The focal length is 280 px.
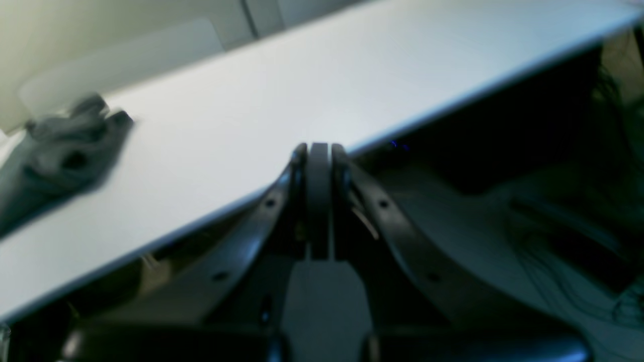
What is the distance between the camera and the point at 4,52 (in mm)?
581

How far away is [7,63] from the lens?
23.31 inches

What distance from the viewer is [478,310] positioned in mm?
49

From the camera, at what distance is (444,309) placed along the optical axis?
4.9 centimetres
